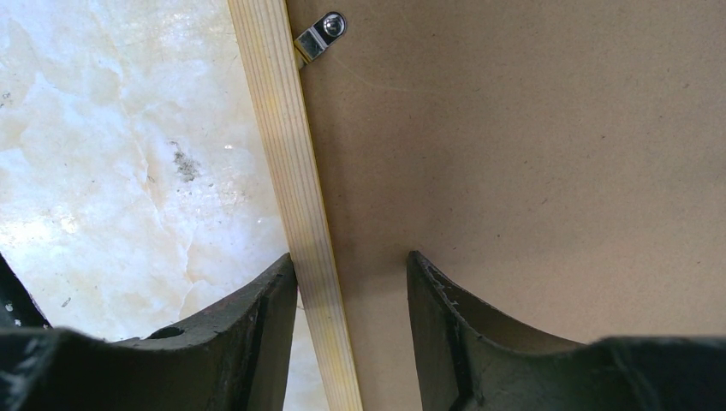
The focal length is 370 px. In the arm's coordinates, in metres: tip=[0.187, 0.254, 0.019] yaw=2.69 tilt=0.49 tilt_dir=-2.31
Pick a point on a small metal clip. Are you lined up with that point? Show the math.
Small metal clip: pixel (316, 38)
Spot straight below the gripper: (353, 259)
Error right in the image ≈ -0.012 m
Error up in the image ≈ 0.081 m
Image right, in the arm's axes = (cos(yaw), sin(yaw)) = (cos(2.69), sin(2.69)) = (-0.900, 0.436)
Image up, in the arm's axes = (-sin(yaw), cos(yaw)) = (-0.436, -0.900)
Move = error right × image right + error up × image up = -0.012 × (-0.900, 0.436) + 0.081 × (-0.436, -0.900) = (-0.025, -0.078) m
Target = tip + move = (0.187, 0.254) + (-0.025, -0.078) = (0.162, 0.176) m
Distance to move = √((-0.025)² + (-0.078)²) = 0.082 m
Lined up (within 0.02 m)? 0.082 ≥ 0.02, so no
